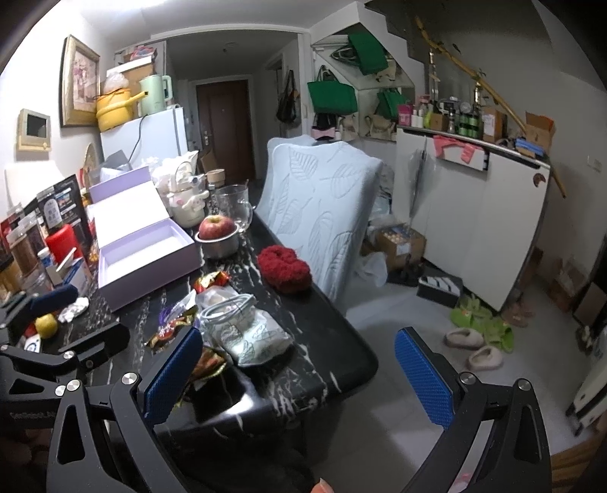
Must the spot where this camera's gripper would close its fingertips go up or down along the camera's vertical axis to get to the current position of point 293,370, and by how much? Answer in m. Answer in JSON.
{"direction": "down", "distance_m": 0.097}

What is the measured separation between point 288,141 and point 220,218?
2.495 ft

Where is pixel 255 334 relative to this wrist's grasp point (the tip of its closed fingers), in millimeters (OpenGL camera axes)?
(-50, -48, -120)

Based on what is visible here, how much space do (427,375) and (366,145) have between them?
2563mm

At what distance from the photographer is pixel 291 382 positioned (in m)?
0.24

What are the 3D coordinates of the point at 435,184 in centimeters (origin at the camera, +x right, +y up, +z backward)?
(90.6, 49.2, -130.0)

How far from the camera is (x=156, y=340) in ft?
0.68

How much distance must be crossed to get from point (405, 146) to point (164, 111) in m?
1.59

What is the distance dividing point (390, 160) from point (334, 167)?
182.1cm

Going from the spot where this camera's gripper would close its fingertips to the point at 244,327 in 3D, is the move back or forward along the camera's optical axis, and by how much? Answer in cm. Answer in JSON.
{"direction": "forward", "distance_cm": 14.2}

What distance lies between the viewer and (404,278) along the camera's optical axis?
1.47m

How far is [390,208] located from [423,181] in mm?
487

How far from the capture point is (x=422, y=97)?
1353 mm

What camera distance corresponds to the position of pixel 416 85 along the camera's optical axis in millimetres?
1330

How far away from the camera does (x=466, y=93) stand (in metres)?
1.07

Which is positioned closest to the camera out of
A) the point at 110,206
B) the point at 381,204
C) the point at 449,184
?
the point at 110,206

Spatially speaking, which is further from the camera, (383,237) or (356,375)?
(383,237)

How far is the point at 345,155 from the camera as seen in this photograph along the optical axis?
54.1 cm

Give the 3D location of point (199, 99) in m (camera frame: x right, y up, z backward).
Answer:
(-1.637, 2.636, -2.944)

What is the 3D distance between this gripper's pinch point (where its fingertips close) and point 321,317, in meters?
0.21

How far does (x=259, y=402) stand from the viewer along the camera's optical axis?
0.725 feet

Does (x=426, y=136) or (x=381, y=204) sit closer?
(x=426, y=136)

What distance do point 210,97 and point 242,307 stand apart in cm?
412.3

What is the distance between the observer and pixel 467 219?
1.15 metres

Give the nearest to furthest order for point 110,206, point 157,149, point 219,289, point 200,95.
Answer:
1. point 219,289
2. point 110,206
3. point 157,149
4. point 200,95

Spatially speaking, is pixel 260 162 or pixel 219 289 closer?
pixel 219 289

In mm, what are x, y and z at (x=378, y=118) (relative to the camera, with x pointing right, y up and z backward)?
(850, 1491, -2066)
